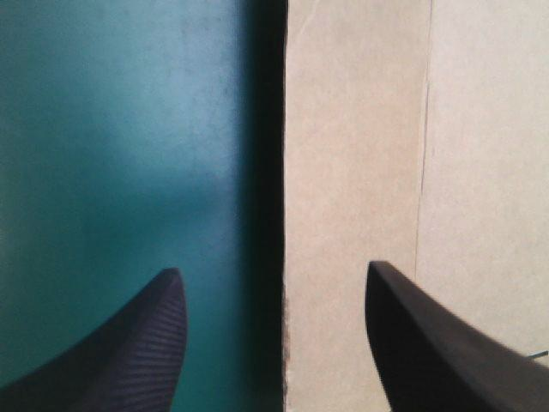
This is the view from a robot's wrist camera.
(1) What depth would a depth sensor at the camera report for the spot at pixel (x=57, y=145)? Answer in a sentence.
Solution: In camera coordinates, the spot at pixel (x=57, y=145) has a depth of 17.7 cm.
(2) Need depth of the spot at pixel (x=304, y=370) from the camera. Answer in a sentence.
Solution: The spot at pixel (x=304, y=370) sits 22.9 cm from the camera.
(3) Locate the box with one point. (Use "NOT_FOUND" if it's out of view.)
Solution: (x=360, y=172)
